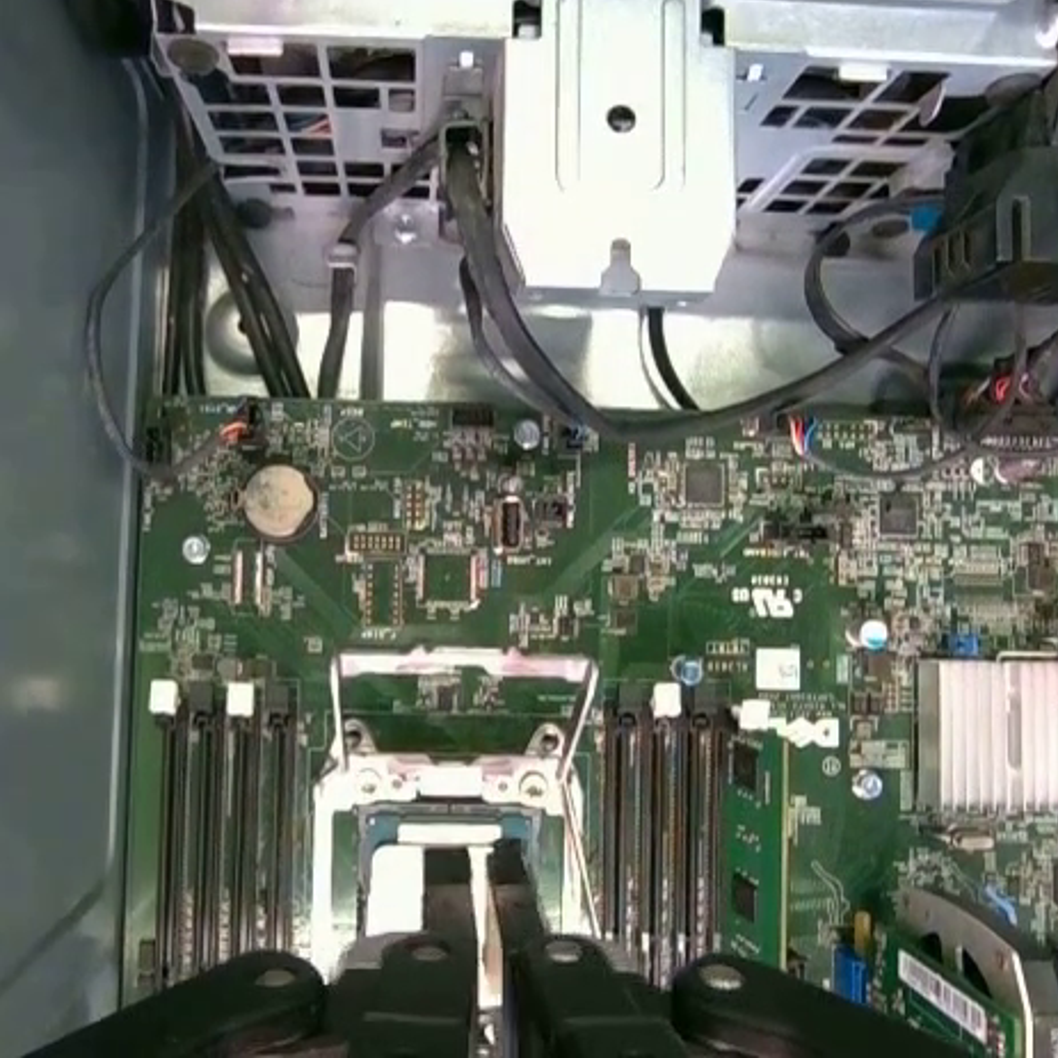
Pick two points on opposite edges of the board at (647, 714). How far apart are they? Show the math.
Physical size ≈ 14.0 cm
Endpoints: (641, 947), (655, 452)
Apparent size = √((655 − 641)² + (947 − 452)²) = 495 px
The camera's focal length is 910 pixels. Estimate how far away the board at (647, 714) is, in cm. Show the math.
Distance = focal length × physical size ÷ apparent size = 910 × 14.0 ÷ 495 = 25.7 cm
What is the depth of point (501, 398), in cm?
27.6
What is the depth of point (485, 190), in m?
0.201
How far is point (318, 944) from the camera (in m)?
0.251
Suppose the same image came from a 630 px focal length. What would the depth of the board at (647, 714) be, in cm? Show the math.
Distance = focal length × physical size ÷ apparent size = 630 × 14.0 ÷ 495 = 17.8 cm
